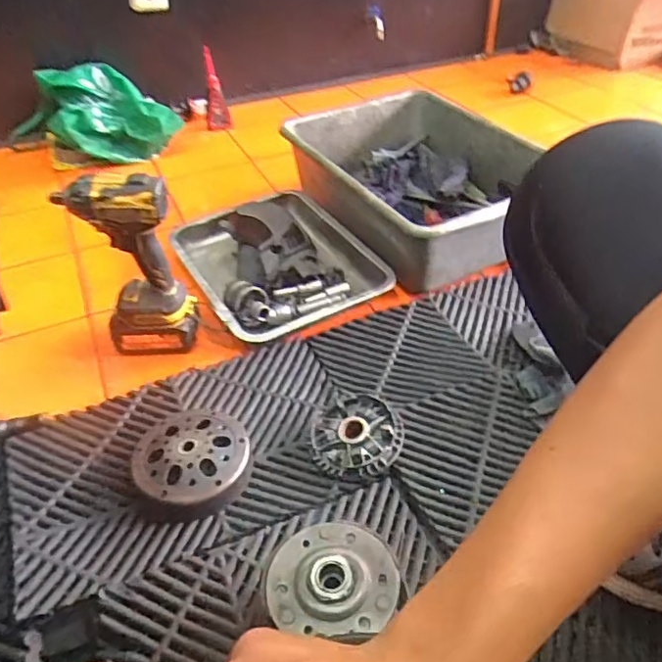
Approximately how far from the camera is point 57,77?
113.8cm

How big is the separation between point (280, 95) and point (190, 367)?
90.2cm

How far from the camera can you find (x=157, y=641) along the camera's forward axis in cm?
50.9

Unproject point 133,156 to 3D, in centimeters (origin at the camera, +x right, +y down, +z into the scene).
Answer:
(-40.5, -35.9, 115.9)

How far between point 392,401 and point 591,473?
1.524 feet

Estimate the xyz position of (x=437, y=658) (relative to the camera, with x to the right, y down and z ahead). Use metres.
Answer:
(0.043, 0.132, 0.227)

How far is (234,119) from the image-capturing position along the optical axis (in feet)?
4.324

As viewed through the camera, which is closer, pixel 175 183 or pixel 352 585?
pixel 352 585

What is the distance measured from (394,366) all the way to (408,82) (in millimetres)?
1011

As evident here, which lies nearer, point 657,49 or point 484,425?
point 484,425

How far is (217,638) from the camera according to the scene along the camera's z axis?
1.708 feet

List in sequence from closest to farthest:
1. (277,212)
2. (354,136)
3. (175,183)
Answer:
(277,212) → (354,136) → (175,183)

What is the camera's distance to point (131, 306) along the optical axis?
0.739 m

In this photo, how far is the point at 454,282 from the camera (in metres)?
0.883

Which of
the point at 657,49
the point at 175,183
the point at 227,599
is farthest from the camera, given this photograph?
the point at 657,49

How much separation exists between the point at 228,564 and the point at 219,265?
53.2cm

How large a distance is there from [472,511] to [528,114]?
114.6 cm

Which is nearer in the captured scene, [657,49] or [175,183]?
[175,183]

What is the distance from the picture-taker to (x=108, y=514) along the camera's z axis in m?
0.604

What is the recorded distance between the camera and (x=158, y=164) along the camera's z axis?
1.188m

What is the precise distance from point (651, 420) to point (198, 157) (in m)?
1.133

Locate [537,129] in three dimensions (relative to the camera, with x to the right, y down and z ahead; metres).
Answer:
(0.536, -0.523, 1.456)

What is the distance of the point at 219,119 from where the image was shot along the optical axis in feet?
4.311
